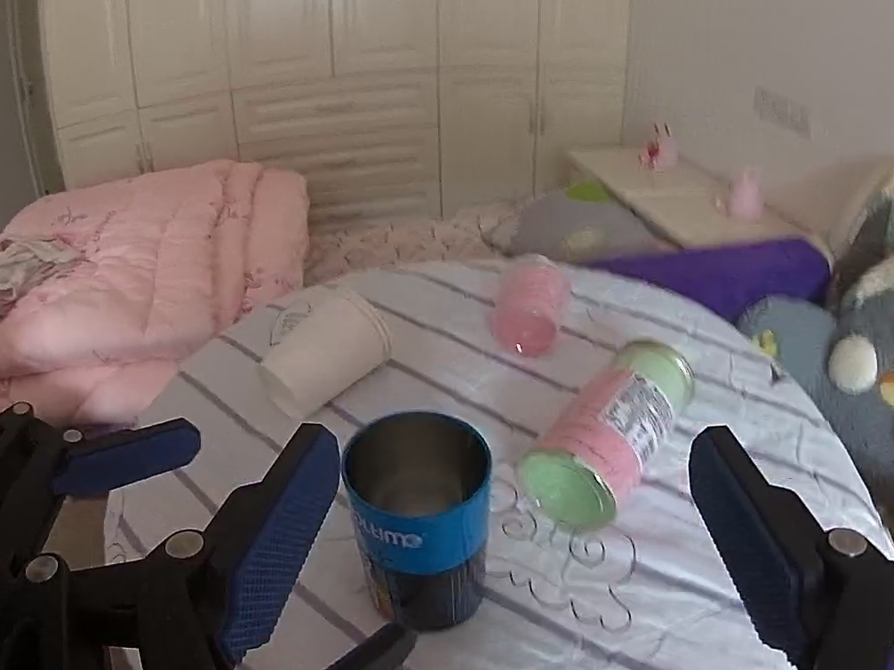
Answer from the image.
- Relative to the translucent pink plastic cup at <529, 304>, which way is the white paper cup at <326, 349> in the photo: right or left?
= left
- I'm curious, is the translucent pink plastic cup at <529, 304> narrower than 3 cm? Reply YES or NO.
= NO
